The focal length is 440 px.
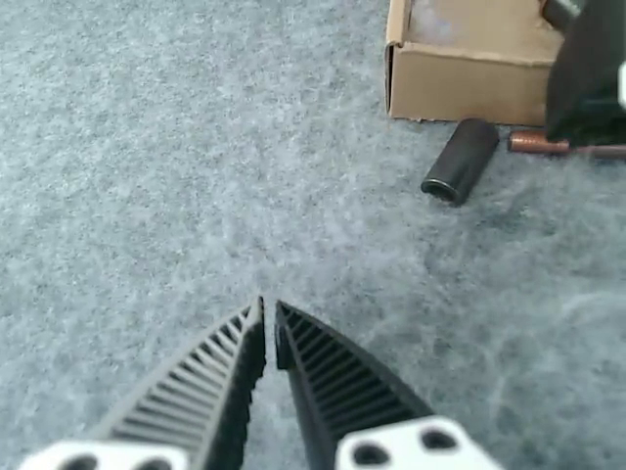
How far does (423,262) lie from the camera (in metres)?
0.164

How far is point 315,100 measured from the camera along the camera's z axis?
20.9 centimetres

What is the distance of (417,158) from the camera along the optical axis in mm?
185

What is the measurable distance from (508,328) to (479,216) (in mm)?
42

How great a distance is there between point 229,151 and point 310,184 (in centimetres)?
4.3

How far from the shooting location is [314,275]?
6.58 inches

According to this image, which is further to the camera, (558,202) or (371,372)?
(558,202)

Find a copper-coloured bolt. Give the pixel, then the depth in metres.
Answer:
[537, 144], 0.172 metres

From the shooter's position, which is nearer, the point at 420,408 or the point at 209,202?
the point at 420,408

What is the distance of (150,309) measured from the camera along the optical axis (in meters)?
0.176

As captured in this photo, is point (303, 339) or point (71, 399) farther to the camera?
point (71, 399)

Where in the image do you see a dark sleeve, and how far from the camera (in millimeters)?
(460,160), 168 millimeters

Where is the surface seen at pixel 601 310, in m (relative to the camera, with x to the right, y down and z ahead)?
(0.100, 0.026, 0.151)

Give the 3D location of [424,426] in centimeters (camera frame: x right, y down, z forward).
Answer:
(2.0, 3.3, 7.6)

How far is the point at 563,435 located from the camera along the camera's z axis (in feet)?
0.470

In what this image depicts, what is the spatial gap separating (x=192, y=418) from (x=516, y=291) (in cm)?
12.1

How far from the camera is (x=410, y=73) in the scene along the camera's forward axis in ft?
0.565

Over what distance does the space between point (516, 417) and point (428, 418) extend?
0.269 ft

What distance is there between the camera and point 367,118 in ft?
0.653
